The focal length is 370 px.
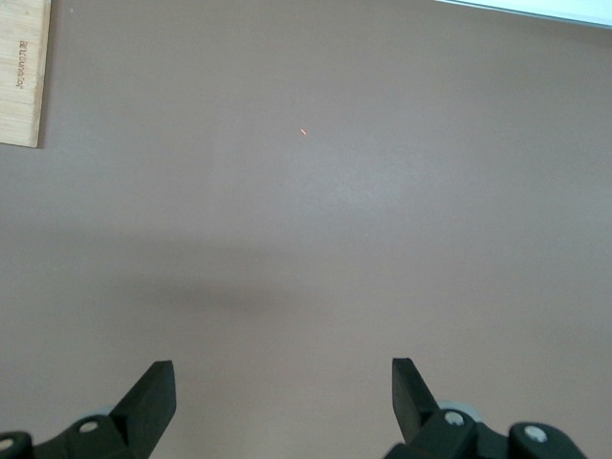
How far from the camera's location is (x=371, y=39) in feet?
1.92

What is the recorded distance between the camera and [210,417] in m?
0.62

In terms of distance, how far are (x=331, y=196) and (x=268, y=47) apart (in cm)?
25.5

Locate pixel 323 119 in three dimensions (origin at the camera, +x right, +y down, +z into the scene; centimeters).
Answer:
(2.5, -17.9, 59.2)

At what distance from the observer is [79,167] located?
1.921 feet

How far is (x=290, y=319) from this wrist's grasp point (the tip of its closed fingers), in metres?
0.46

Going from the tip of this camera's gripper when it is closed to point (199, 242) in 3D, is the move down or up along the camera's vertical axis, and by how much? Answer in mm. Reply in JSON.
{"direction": "up", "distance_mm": 41}

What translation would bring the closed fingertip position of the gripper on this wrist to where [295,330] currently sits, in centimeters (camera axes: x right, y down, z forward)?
(-1.1, 10.5, 45.1)

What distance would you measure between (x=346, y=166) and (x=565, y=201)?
373mm

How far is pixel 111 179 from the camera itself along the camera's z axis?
0.59 metres

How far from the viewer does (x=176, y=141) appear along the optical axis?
0.59 m

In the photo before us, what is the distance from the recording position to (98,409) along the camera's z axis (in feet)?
2.01

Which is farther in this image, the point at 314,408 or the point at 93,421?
the point at 314,408

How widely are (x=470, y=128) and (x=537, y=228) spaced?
202 mm

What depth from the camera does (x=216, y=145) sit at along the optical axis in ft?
1.94

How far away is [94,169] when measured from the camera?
586mm

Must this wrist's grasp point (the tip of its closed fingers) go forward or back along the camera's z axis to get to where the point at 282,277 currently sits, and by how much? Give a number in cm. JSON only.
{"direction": "forward", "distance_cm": 44.4}

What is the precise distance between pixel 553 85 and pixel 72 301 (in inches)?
33.95

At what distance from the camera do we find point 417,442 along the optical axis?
97 mm

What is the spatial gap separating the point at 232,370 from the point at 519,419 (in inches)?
19.83

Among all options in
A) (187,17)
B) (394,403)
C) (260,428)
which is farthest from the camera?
(260,428)

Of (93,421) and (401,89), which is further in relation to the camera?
(401,89)

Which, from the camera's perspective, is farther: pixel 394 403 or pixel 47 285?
pixel 47 285

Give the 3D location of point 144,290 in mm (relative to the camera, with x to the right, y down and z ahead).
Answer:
(-267, 97, 603)

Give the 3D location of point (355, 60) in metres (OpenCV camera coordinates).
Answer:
(0.075, -0.271, 0.586)

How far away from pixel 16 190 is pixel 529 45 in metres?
0.86

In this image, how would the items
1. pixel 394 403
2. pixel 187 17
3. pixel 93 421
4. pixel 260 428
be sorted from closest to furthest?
1. pixel 93 421
2. pixel 394 403
3. pixel 187 17
4. pixel 260 428
